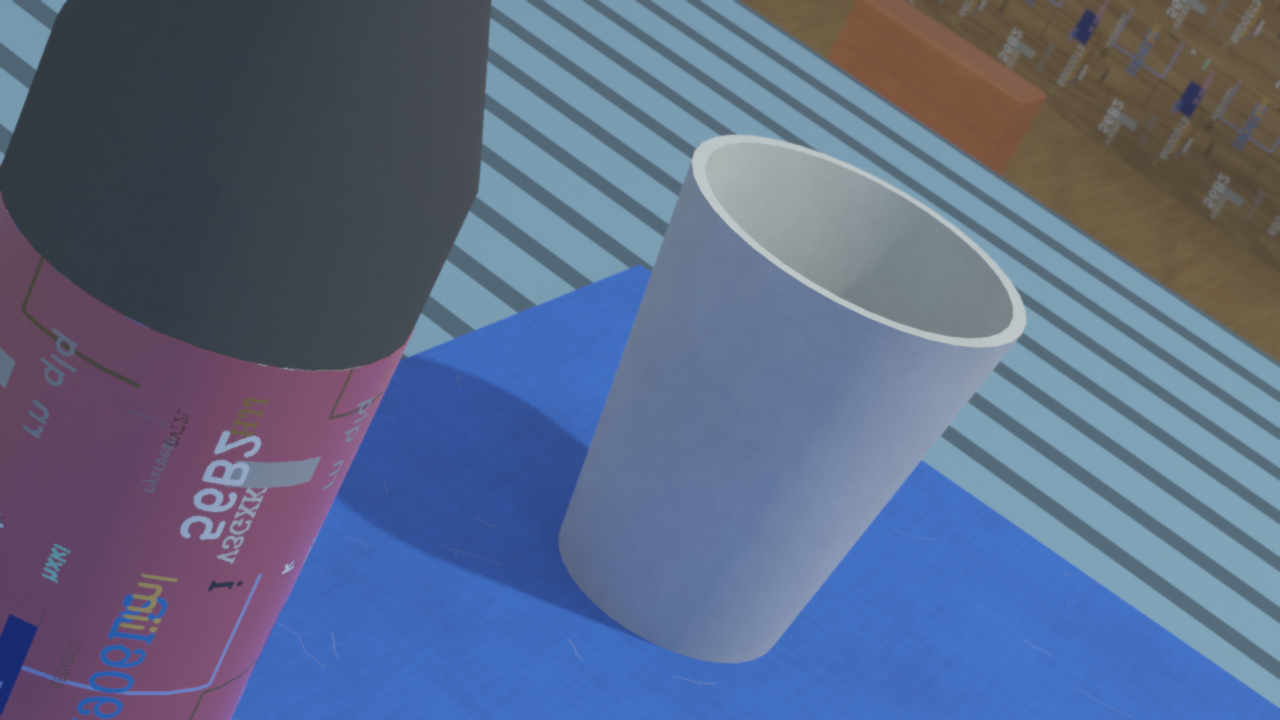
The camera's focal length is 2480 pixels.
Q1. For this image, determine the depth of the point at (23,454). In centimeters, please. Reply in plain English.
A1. That's 32.6 cm.

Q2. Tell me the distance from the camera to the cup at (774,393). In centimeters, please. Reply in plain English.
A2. About 49.2 cm from the camera.

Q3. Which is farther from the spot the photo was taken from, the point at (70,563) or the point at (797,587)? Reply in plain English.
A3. That would be the point at (797,587).

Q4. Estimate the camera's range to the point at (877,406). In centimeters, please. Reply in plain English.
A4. 49.3 cm from the camera.

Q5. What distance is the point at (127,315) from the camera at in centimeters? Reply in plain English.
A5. It's about 31.4 cm away.

